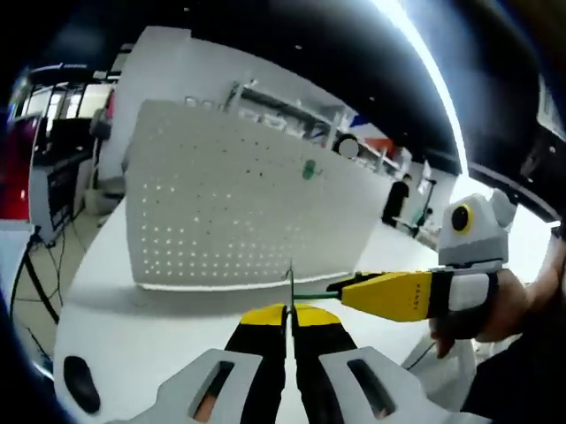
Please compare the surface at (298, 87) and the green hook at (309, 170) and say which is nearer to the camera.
the green hook at (309, 170)
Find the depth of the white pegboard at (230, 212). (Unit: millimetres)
346 mm
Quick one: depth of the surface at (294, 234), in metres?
0.448 m
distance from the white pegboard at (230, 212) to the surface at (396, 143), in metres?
5.218 m
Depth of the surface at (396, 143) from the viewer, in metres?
4.112 m
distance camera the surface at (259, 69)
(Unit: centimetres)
221.3 cm
